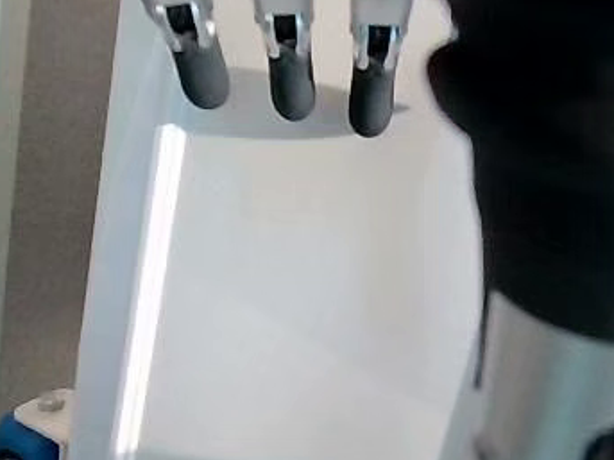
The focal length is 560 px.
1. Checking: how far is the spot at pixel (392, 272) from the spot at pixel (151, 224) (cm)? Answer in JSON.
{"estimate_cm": 8.8}
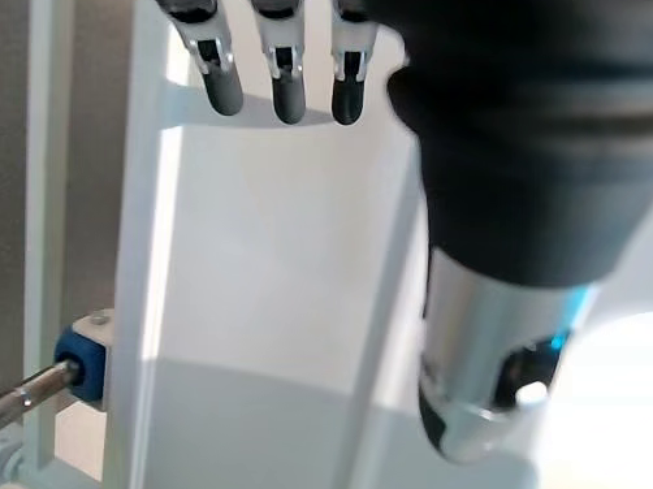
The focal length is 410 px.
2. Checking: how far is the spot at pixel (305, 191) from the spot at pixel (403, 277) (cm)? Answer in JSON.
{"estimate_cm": 5.6}
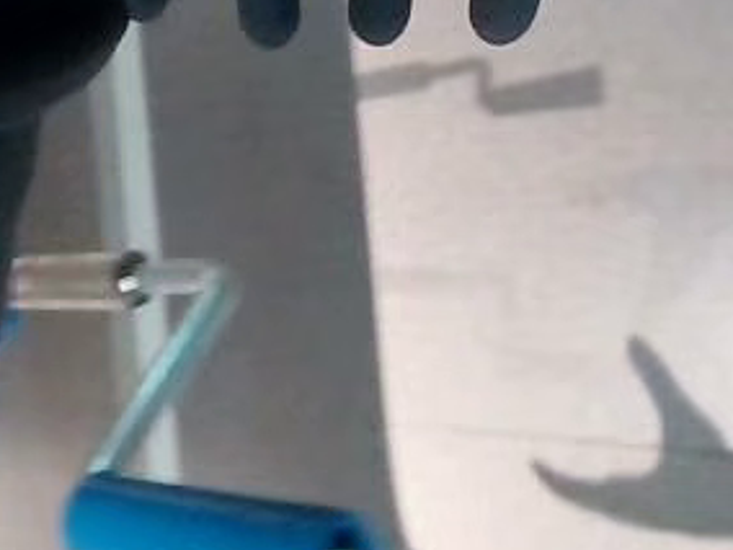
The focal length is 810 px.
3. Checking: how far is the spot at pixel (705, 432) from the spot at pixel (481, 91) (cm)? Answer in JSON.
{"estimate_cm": 28.6}
